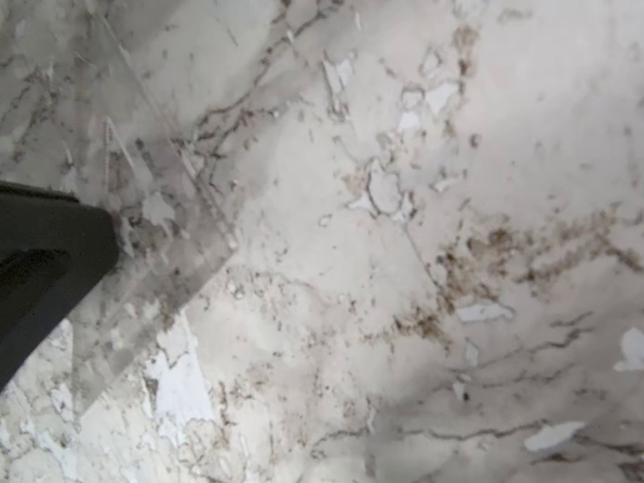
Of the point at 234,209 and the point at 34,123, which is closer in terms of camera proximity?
the point at 234,209

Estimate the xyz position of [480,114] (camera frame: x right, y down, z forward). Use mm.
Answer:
(30, -22, 93)

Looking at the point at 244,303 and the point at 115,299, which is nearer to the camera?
the point at 244,303

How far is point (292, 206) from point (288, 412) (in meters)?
0.046

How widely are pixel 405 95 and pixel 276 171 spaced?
35mm

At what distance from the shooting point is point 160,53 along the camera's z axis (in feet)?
0.459

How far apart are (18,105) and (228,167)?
0.285 feet

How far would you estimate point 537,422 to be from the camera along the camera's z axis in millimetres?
87

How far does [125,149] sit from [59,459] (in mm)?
102

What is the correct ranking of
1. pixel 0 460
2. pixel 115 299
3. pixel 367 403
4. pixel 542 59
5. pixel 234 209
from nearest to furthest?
pixel 542 59
pixel 367 403
pixel 234 209
pixel 115 299
pixel 0 460

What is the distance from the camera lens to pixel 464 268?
0.095 m

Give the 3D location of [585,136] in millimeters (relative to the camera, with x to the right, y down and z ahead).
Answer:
(46, -17, 83)

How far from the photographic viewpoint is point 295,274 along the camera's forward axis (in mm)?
118

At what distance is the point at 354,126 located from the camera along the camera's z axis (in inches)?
4.27

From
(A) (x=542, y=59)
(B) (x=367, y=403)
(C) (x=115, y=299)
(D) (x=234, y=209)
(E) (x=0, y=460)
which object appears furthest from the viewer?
(E) (x=0, y=460)

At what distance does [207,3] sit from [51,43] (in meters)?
0.061

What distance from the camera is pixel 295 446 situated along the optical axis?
11.9cm

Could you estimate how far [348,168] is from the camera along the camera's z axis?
10.9 cm

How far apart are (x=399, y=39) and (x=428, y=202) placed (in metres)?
0.030

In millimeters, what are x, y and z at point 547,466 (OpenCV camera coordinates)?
(43, 40, 85)

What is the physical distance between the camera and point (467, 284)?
0.095 metres

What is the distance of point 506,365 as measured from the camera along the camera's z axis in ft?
0.295

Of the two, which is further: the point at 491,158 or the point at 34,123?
the point at 34,123
